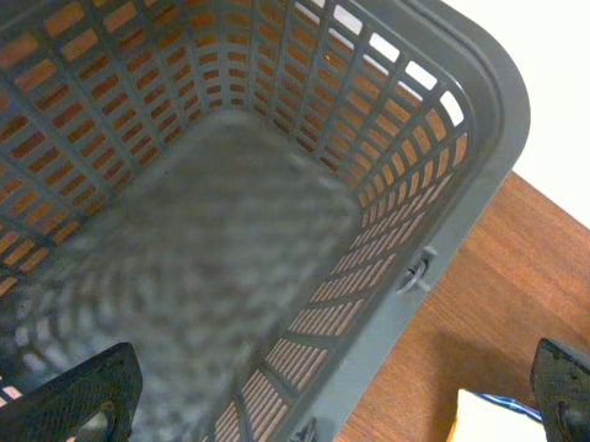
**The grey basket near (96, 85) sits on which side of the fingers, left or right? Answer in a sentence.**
For the grey basket, it's left.

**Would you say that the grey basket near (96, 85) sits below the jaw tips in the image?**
No.

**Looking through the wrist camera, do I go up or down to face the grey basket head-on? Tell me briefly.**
Direction: up.

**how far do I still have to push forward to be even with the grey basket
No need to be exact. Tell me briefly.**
Around 263mm forward.

